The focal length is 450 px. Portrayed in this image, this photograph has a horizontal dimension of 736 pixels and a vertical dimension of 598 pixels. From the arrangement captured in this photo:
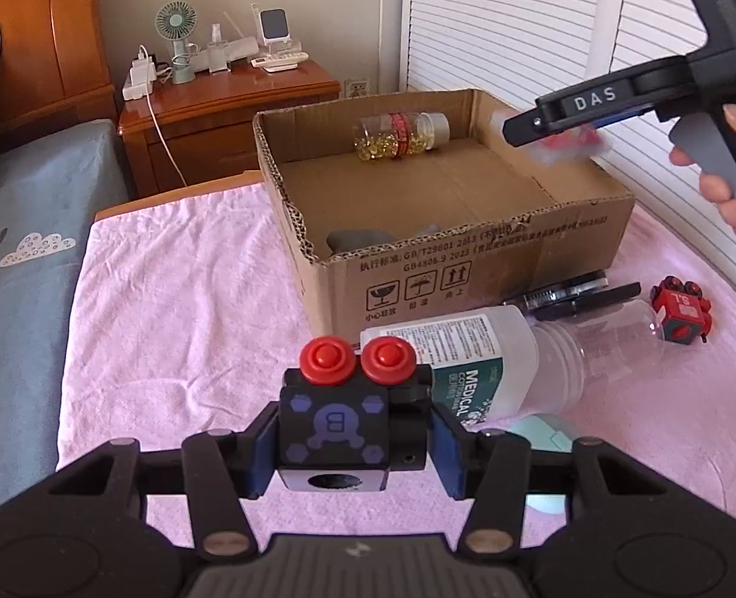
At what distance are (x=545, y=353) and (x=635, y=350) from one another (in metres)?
0.11

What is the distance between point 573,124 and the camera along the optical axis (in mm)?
185

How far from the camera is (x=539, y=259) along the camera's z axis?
29.4cm

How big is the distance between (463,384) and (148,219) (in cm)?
34.4

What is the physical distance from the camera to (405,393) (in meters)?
0.14

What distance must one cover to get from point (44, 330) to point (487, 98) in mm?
561

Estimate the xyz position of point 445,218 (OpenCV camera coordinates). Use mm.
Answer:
(65, -68, 368)

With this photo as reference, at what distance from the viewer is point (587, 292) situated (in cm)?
28.1

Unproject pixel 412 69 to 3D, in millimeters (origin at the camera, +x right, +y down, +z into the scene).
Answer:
(141, -708, 1248)

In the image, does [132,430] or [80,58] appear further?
[80,58]

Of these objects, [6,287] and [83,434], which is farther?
[6,287]

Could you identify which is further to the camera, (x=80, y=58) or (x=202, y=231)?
(x=80, y=58)

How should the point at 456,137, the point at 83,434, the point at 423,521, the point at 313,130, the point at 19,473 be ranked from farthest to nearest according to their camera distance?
the point at 456,137 → the point at 313,130 → the point at 19,473 → the point at 83,434 → the point at 423,521

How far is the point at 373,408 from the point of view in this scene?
0.13 meters

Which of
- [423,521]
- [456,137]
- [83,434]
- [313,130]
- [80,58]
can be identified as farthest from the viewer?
[80,58]

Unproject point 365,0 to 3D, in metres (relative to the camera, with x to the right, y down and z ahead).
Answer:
(-0.001, -0.906, 1.139)

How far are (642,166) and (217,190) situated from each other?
623 millimetres

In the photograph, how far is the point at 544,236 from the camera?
0.28 metres

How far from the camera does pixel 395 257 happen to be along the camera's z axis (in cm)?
24.2

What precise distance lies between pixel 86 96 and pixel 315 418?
3.497 ft

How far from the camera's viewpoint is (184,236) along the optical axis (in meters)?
0.37

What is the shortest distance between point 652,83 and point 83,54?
1.09m

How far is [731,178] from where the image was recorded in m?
0.17
